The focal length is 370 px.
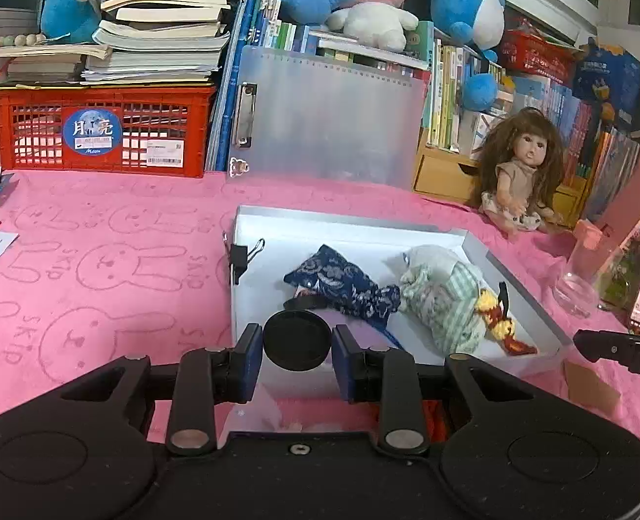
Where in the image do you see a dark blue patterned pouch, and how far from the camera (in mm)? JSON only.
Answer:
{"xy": [340, 283], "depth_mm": 296}

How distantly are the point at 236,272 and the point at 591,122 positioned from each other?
93.1 cm

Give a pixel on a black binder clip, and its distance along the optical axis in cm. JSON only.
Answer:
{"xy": [242, 257], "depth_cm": 30.4}

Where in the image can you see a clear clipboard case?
(326,116)

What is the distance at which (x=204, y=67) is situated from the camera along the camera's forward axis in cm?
45.1

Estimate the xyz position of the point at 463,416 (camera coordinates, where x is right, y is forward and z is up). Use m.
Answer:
(0.033, 0.073, -0.036)

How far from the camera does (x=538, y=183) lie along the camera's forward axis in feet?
2.01

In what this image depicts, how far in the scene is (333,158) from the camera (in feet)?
1.96

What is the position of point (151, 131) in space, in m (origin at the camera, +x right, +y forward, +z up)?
(-0.257, 0.495, 0.196)

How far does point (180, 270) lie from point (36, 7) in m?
0.63

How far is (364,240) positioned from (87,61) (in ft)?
1.59

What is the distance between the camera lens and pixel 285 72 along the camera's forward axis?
51.1 centimetres

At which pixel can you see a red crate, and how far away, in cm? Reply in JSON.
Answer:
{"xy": [104, 130], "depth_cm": 47.5}

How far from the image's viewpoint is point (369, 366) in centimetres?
10.6

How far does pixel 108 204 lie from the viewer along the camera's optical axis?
16.01 inches

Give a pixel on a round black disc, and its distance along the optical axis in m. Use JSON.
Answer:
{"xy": [298, 339], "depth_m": 0.156}

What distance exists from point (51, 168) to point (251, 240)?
0.40 meters

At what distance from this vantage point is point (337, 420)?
22.1 cm

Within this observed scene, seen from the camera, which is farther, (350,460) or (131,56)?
(131,56)

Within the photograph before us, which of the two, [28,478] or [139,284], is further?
[139,284]

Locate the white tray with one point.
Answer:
(503,274)

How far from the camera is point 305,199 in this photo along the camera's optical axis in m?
0.54

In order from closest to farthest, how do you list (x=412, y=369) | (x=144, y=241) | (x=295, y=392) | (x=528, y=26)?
(x=412, y=369) → (x=295, y=392) → (x=144, y=241) → (x=528, y=26)
